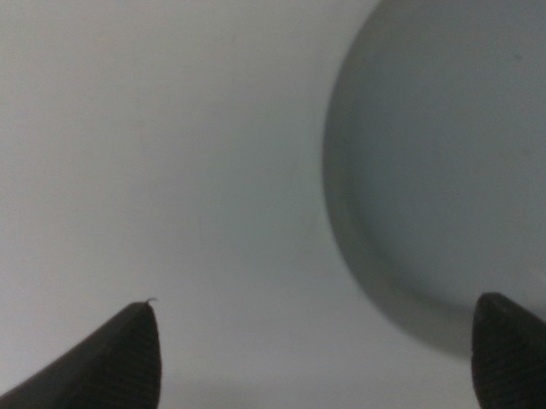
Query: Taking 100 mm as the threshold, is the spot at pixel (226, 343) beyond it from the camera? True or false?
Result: True.
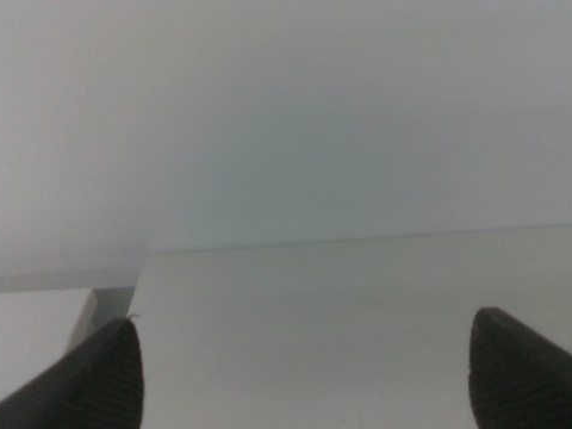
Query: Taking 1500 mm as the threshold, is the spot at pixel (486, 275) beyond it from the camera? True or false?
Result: False.
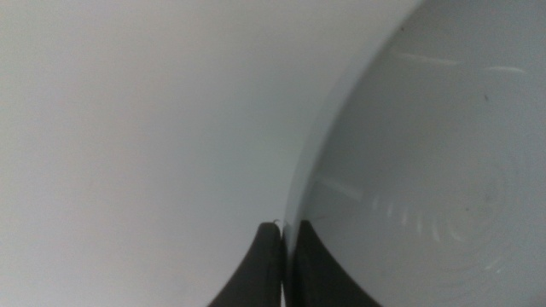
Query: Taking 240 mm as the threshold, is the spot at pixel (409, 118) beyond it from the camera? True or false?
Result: False.
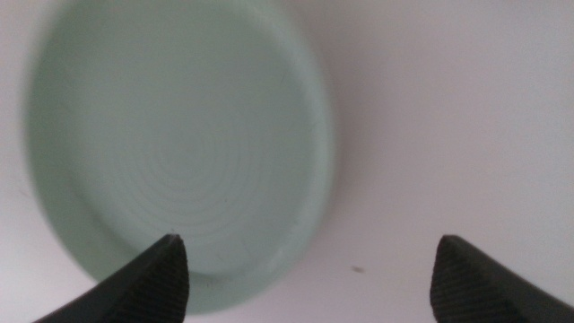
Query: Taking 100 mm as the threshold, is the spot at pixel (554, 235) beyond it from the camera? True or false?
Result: True.
